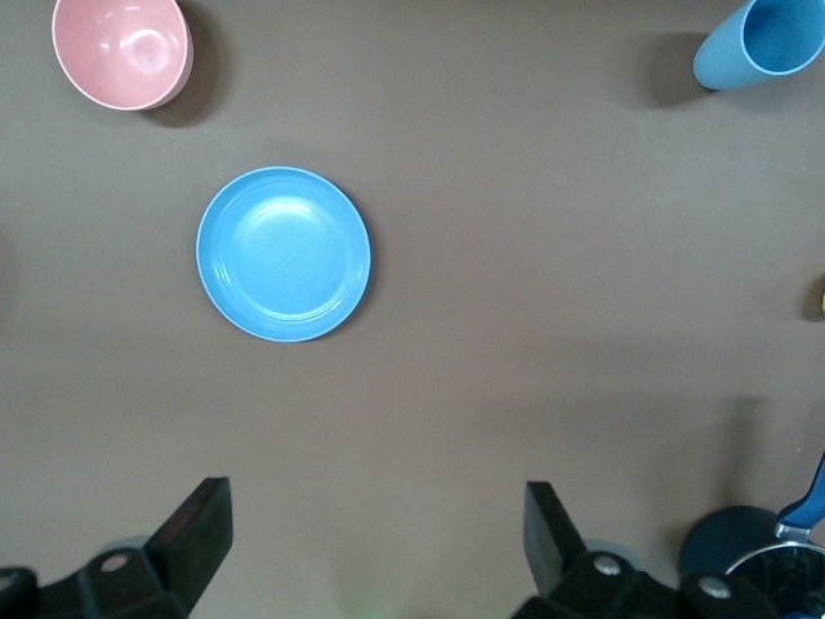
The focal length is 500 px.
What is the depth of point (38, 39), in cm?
54.8
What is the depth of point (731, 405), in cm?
61.0
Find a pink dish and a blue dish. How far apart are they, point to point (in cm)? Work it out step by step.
Pink dish: at (124, 50), depth ≈ 53.7 cm
Blue dish: at (281, 252), depth ≈ 58.1 cm
Gap across the image ≈ 26.7 cm
Depth gap = 58.1 - 53.7 = 4.4 cm
Distance = √(gap across the image² + depth gap²) = √(26.7² + 4.4²) = 27.1 cm
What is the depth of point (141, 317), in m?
0.605
